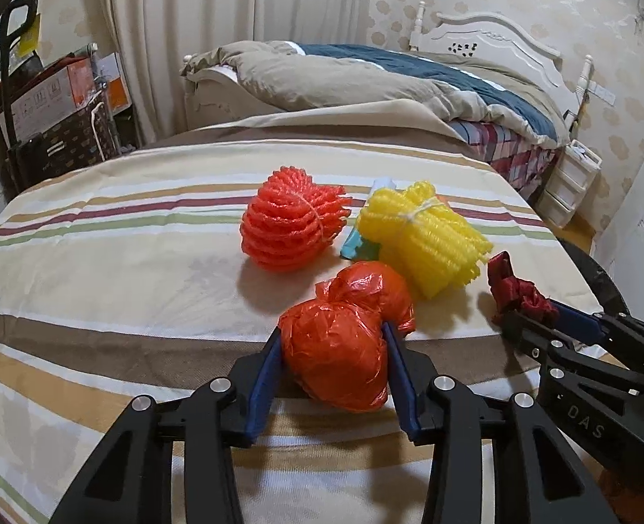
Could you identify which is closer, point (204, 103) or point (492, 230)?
point (492, 230)

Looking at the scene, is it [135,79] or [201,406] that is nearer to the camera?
[201,406]

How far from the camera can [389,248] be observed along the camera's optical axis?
147 millimetres

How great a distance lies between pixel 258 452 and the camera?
9.7cm

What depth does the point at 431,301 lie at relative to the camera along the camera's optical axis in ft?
0.513

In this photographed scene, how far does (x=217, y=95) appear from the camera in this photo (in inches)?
35.36

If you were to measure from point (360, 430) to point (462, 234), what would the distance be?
0.112 metres

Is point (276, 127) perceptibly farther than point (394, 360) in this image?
Yes

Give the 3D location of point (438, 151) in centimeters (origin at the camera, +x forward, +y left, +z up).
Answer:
(30.4, -14.4, 13.8)

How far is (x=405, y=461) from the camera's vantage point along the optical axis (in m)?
0.096

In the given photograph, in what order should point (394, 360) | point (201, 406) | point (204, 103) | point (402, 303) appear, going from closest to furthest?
point (201, 406), point (394, 360), point (402, 303), point (204, 103)

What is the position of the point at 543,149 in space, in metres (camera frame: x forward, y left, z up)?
(0.976, -1.115, 0.577)

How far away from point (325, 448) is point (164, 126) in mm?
1963

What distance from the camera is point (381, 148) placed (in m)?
0.292

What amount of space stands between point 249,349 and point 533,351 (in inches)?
5.93

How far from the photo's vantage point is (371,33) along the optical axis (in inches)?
72.57

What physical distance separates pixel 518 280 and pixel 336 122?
266 millimetres

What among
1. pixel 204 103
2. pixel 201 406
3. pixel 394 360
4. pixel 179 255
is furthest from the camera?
pixel 204 103

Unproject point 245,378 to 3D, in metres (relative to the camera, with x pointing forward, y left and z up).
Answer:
(0.083, 0.026, -0.038)

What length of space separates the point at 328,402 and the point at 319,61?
2.105 ft

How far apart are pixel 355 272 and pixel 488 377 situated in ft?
0.314

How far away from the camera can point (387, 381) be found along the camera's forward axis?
0.328ft

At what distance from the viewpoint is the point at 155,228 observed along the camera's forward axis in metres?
0.186
